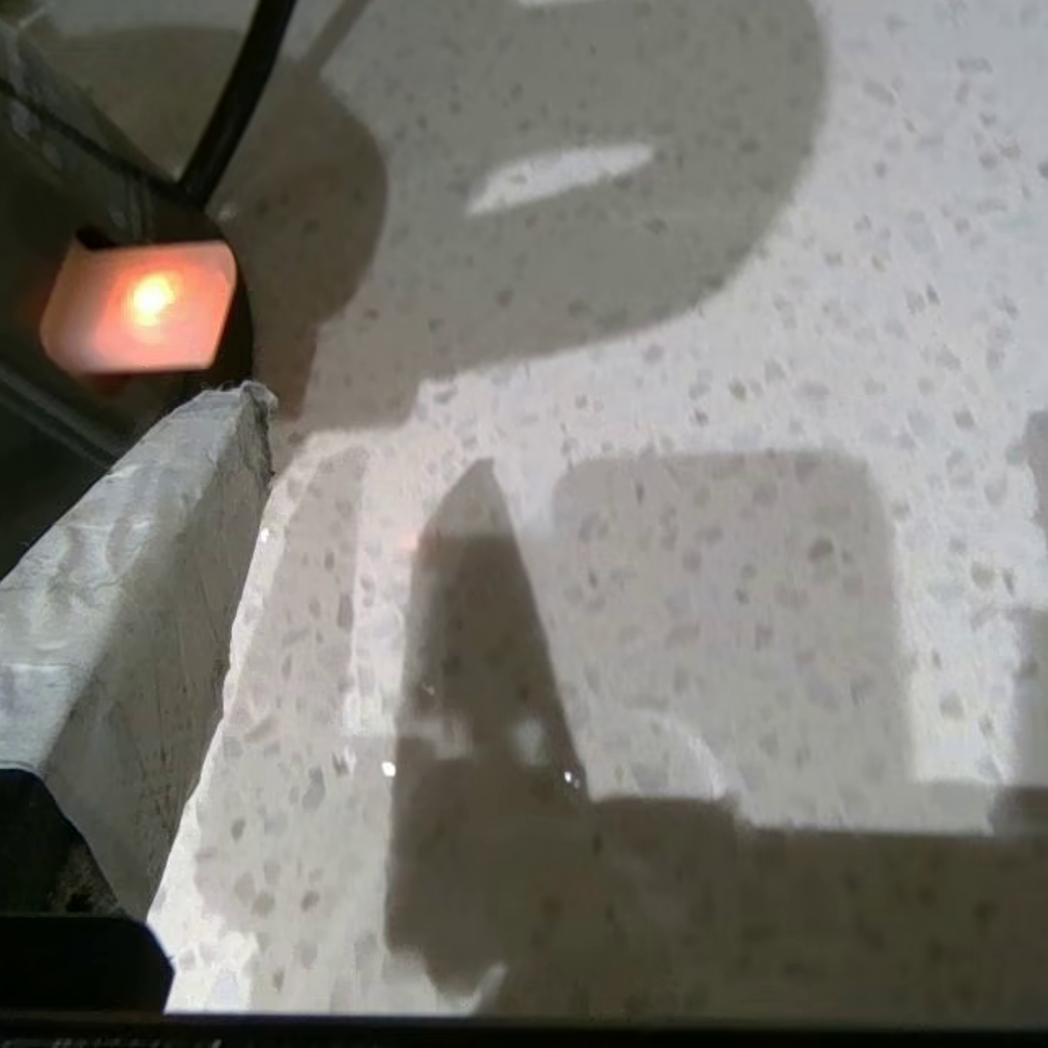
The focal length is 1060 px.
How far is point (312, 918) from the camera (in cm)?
14.9
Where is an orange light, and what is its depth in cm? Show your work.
Position in the image: (139, 307)
Opposite edges: (42, 309), (232, 307)
Apparent size = sqrt((232 - 42)^2 + (309 - 307)^2) = 190 px
Real size: about 2.5 cm
Depth = focal length * real size / apparent size = 1060 * 2.5 / 190 = 13.9 cm
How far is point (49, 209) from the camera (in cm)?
14.5
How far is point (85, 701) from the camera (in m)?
0.09
